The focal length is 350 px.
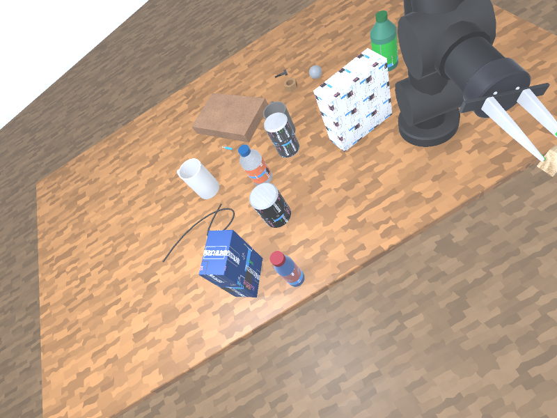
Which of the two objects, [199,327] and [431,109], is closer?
[431,109]

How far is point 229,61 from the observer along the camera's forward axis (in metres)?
1.327

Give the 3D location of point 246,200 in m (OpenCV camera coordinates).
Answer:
(-0.091, -0.024, 0.987)

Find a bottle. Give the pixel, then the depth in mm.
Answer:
[287, 269], 732 mm

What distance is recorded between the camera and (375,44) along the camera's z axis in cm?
96.8

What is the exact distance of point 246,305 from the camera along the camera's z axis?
2.745 ft

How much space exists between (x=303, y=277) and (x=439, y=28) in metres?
0.547

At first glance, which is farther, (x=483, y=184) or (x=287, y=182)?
(x=287, y=182)

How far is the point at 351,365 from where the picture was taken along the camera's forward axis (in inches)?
51.89

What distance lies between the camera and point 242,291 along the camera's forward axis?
31.50 inches

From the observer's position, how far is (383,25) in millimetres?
929

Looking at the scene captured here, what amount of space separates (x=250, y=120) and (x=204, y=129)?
0.552 ft

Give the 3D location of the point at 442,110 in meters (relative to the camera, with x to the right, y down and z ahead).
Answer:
(0.368, -0.221, 0.789)

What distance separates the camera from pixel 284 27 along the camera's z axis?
1312 millimetres

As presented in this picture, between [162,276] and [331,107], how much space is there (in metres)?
0.623

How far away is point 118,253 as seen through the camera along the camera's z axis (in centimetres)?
105.5

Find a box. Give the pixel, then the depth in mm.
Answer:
(355, 99), 836 mm

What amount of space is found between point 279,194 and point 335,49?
61.4 centimetres
